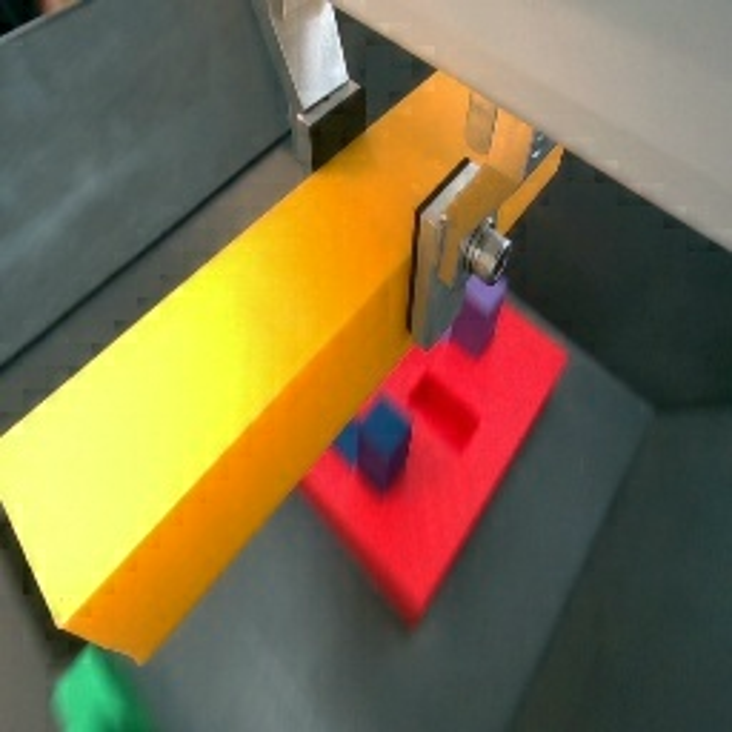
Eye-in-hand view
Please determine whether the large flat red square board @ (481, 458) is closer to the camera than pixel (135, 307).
Yes.
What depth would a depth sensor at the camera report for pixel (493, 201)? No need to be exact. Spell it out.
Twelve centimetres.
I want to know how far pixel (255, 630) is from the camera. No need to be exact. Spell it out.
Thirty-seven centimetres.
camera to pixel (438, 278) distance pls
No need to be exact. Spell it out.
Thirteen centimetres.
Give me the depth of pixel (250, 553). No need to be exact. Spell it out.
Forty centimetres.
